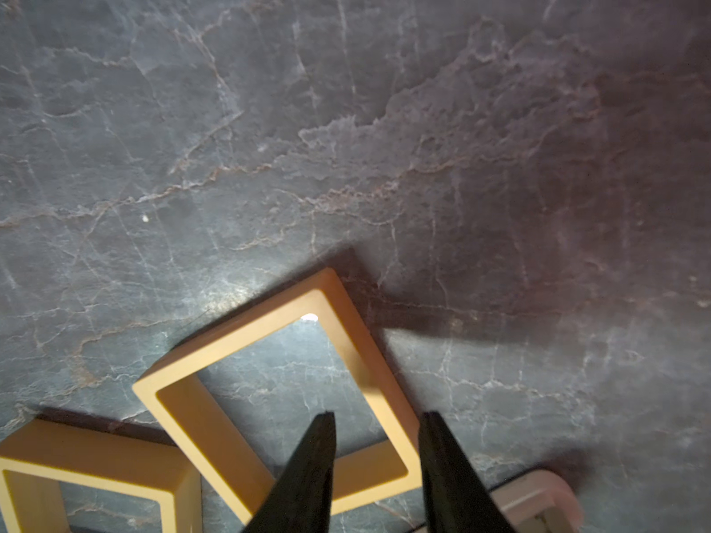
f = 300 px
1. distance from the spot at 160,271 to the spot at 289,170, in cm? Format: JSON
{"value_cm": 6.9}
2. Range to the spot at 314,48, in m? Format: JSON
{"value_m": 0.095}
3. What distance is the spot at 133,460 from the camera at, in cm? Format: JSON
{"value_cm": 15.0}
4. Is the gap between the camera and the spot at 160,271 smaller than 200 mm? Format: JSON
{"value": true}
